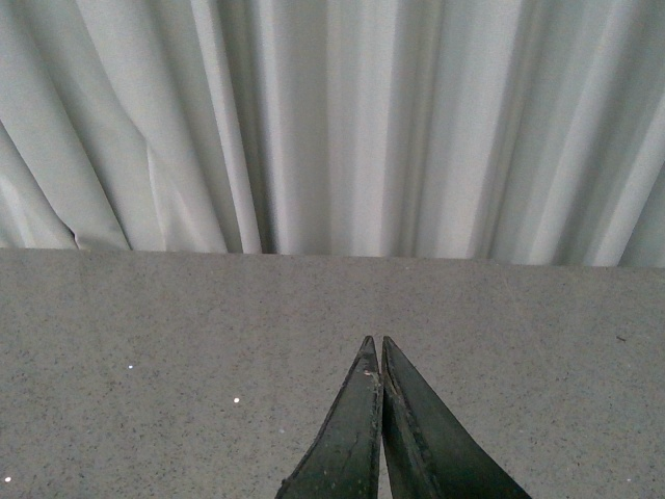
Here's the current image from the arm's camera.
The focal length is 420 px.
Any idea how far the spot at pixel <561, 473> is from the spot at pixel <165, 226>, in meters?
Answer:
0.574m
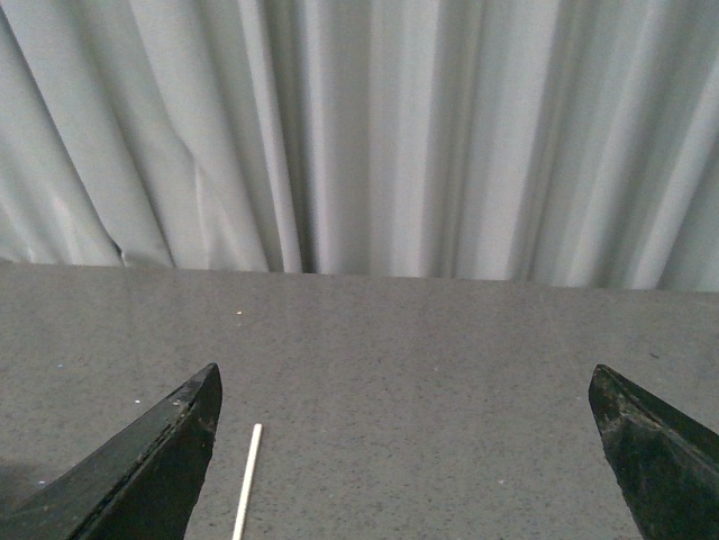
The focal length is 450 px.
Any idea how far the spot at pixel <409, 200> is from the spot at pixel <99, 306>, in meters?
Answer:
0.446m
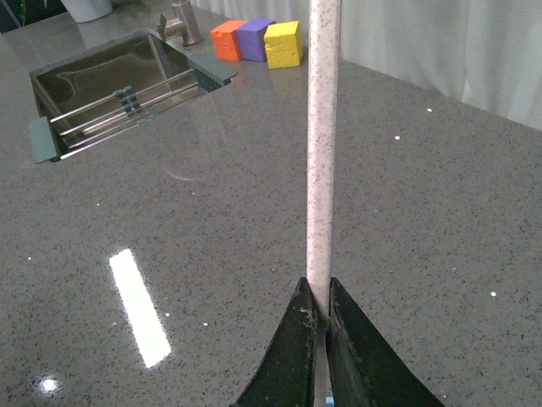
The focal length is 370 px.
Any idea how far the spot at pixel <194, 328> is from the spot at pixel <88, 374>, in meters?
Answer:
0.097m
